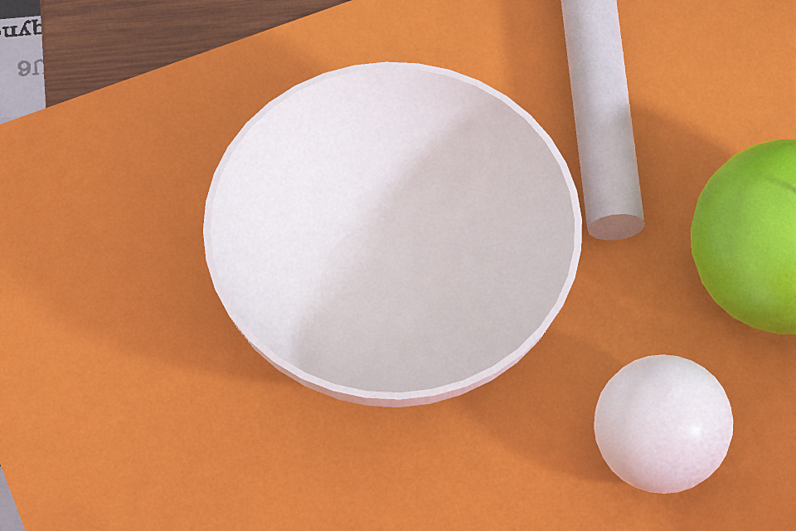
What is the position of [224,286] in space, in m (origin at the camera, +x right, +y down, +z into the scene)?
(-0.071, 0.009, 1.076)

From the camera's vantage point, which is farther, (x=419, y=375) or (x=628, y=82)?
(x=628, y=82)

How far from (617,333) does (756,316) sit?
0.068 metres

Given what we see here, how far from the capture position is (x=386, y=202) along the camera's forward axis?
45.07 inches

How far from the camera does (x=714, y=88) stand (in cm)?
117.8

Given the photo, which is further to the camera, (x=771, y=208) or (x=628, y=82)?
(x=628, y=82)

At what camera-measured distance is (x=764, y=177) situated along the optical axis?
42.29 inches

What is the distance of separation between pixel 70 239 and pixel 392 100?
0.153 m

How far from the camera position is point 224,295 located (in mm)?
1064

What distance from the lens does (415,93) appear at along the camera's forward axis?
1124mm

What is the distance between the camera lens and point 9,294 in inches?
44.49

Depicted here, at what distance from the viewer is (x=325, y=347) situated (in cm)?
111.3

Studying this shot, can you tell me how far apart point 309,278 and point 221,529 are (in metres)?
0.119

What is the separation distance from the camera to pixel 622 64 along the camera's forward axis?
1.161m

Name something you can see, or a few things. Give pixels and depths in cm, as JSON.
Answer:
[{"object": "bowl", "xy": [392, 233], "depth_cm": 114.0}]

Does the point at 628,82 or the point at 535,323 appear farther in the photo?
the point at 628,82

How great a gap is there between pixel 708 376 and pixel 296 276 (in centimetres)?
18.6

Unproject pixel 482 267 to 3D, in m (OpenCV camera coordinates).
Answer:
(0.036, 0.001, 1.131)
